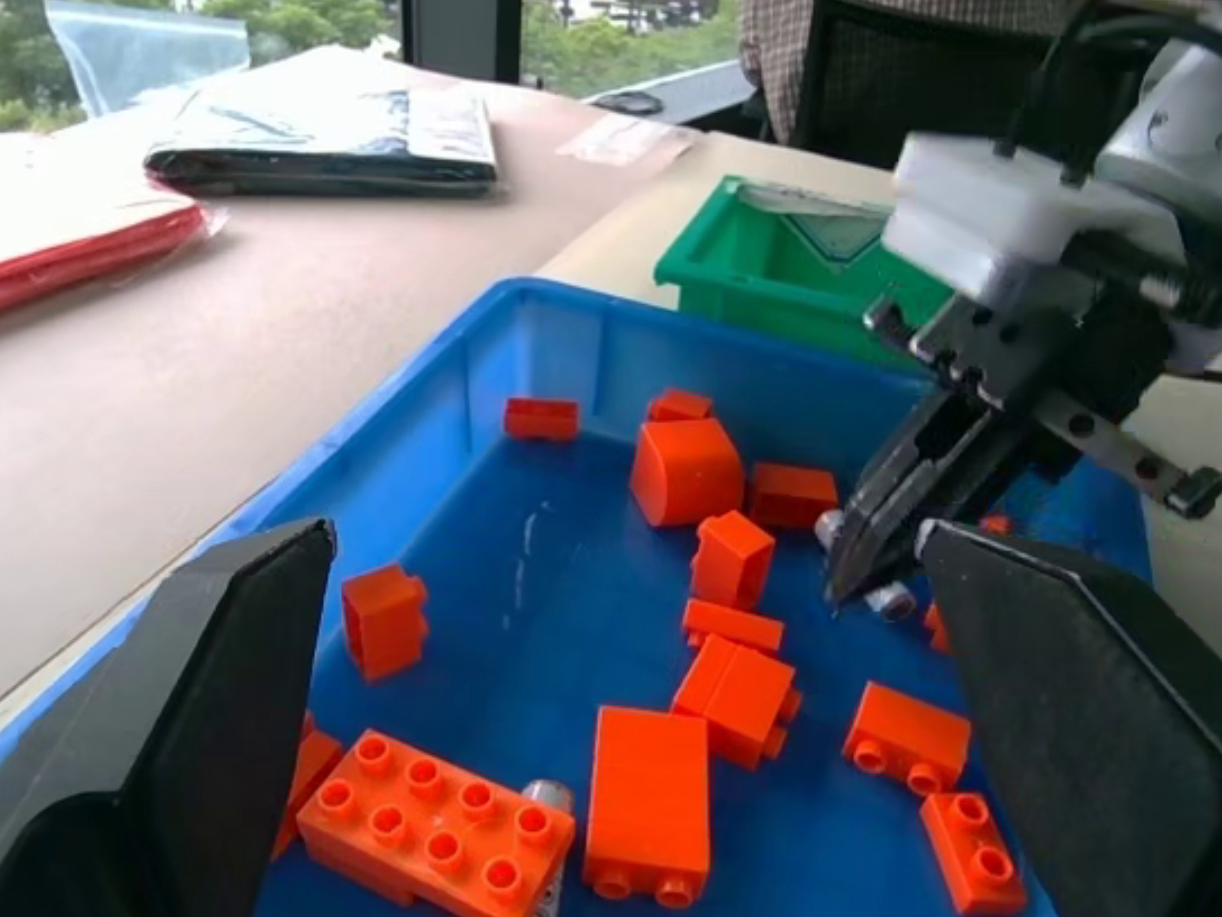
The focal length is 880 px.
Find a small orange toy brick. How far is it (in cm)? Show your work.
Pixel: (973, 861)
Endpoints: (942, 867), (1002, 843)
Size in the image = √((1002 - 942)² + (867 - 843)²) = 65 px
Actual size ≈ 1.6 cm
Distance = focal length · actual size / size in the image = 880 · 1.6 / 65 = 21.7 cm
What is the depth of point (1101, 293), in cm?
21.0
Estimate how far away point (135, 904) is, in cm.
6.2
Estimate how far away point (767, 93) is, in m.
0.981
